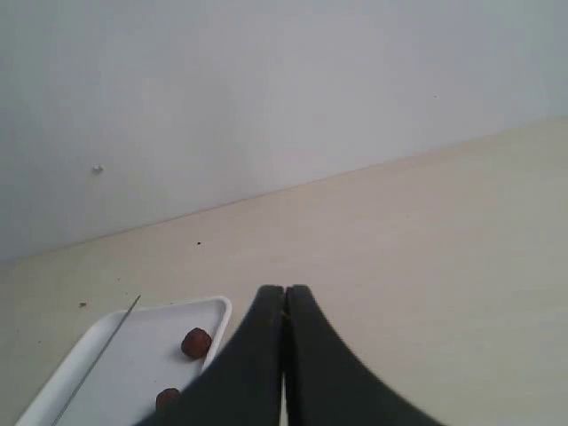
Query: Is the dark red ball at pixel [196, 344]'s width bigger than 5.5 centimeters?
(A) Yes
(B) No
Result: B
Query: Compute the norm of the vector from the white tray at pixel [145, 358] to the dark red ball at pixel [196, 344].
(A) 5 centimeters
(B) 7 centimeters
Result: B
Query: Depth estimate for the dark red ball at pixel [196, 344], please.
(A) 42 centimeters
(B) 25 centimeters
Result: A
